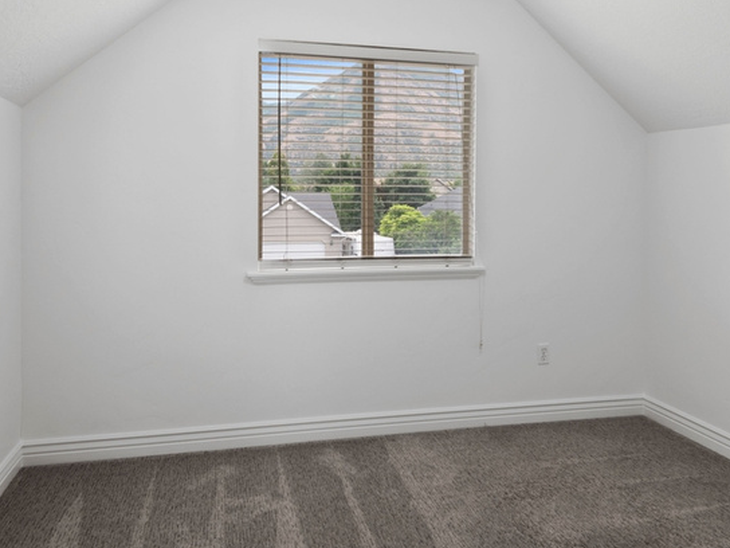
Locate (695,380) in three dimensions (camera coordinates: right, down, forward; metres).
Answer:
(1.73, 0.55, 3.28)

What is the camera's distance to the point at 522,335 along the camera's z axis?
3.47 meters

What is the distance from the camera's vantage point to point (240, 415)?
10.4 feet

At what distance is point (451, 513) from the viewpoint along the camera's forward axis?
2528 millimetres

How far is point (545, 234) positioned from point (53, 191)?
99.4 inches

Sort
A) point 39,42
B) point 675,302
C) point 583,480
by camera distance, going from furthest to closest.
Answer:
point 675,302
point 583,480
point 39,42

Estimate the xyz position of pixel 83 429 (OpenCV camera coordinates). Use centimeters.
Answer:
(-132, 72, 300)

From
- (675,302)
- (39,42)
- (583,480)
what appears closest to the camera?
(39,42)

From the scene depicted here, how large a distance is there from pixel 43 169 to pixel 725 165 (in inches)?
127

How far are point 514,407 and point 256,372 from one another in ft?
4.69

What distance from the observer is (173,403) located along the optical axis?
308cm

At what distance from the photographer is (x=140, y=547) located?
2283mm

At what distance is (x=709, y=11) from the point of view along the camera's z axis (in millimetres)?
2384

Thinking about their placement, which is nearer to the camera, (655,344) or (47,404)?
(47,404)

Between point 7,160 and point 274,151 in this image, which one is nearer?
point 7,160

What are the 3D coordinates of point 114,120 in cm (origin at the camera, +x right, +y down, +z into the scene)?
(-117, -73, 287)

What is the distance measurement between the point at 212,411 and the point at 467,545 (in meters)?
1.42

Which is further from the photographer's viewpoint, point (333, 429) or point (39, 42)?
point (333, 429)

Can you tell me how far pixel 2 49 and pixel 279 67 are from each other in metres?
1.31

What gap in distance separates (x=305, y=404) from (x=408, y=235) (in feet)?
3.40

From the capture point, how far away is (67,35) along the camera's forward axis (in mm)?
2392

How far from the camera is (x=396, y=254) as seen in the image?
11.0 ft

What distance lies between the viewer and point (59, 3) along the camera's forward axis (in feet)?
6.85
